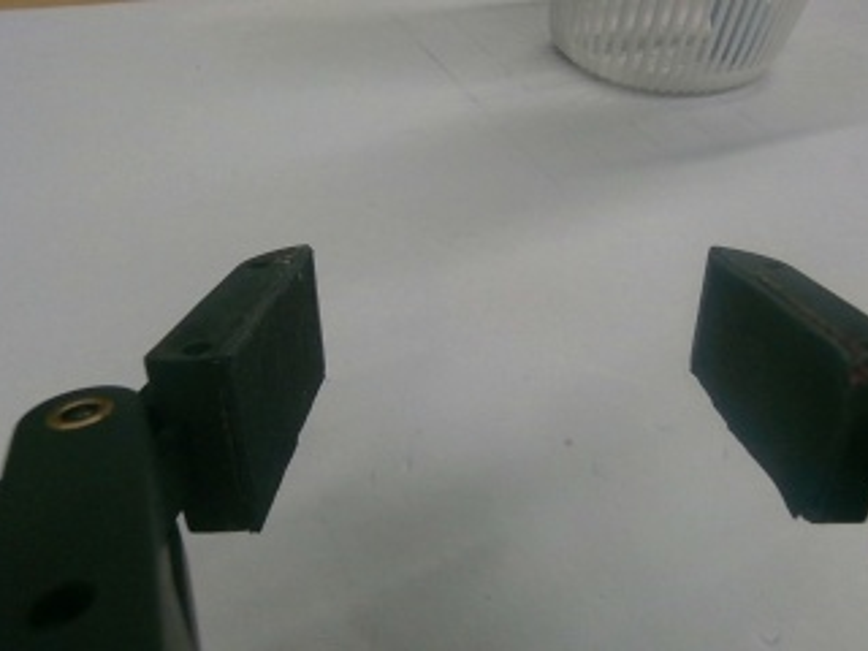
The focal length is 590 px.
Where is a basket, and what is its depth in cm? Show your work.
Position in the image: (676, 42)
Edges: (557, 47), (782, 47)
Span in the image = 782 - 557 = 225 px
Actual span ≈ 11.3 cm
Distance from the camera = focal length × actual span / span in the image = 590 × 11.3 / 225 = 29.6 cm
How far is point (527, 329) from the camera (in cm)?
18.3
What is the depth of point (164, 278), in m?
0.183
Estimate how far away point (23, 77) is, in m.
0.253
